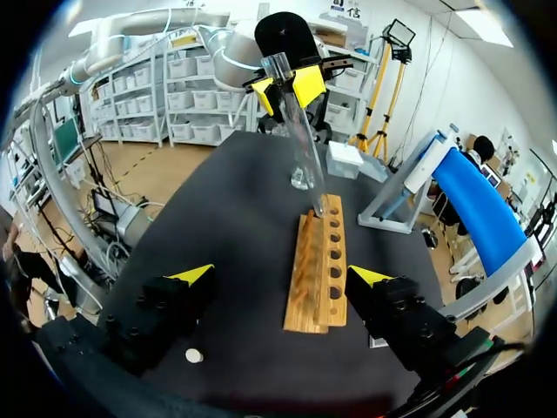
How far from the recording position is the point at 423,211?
1.729m

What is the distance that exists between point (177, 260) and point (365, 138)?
6.054ft

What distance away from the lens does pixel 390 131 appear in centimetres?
203.4

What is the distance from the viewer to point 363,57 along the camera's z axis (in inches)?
46.62

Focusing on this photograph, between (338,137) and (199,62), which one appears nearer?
(199,62)

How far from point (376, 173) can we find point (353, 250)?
0.326 metres

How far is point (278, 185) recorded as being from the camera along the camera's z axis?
1.620 feet

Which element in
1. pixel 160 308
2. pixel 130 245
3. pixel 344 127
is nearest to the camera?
pixel 160 308

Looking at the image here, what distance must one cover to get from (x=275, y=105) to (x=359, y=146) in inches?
73.47

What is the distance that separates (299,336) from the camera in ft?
0.733

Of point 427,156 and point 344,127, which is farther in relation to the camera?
point 344,127

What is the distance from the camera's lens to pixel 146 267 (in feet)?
0.861

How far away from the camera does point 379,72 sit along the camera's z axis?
3.859ft

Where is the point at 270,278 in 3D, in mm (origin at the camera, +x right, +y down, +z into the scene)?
(-20, 128, 297)

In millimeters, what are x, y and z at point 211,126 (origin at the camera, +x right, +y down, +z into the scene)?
(-815, -891, 1898)

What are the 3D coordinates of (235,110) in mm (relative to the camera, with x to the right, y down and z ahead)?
(-492, -984, 1723)

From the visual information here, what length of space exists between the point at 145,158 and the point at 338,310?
8.638 ft

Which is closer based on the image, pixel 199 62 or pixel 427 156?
pixel 427 156

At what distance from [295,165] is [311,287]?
39.9 cm

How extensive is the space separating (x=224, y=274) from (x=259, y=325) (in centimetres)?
10.6

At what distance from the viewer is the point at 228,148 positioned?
0.623 metres

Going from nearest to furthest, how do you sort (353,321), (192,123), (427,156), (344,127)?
(427,156)
(353,321)
(344,127)
(192,123)

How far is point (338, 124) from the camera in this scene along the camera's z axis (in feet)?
5.577
